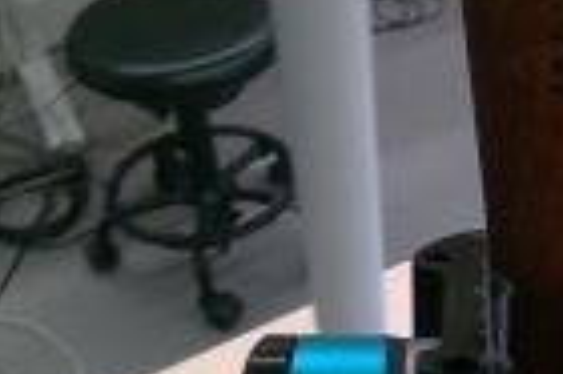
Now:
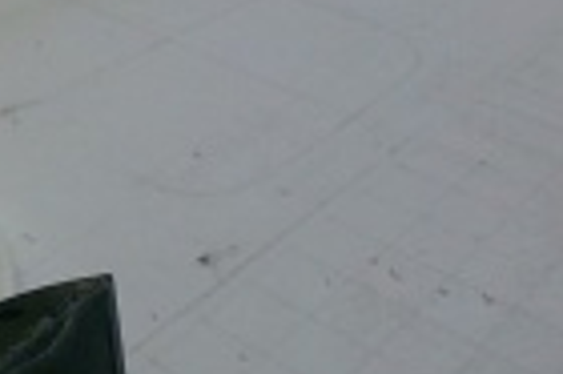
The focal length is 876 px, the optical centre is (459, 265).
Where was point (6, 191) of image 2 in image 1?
out of view
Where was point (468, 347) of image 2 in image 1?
out of view
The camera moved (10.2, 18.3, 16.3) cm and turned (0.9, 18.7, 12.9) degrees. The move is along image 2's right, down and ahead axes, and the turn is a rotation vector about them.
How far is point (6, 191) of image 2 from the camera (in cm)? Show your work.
Same point in image 1: out of view, so can't triangulate
Estimated depth ≈ 28.8 cm
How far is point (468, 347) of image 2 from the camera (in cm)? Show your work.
Same point in image 1: out of view, so can't triangulate
Estimated depth ≈ 25.3 cm
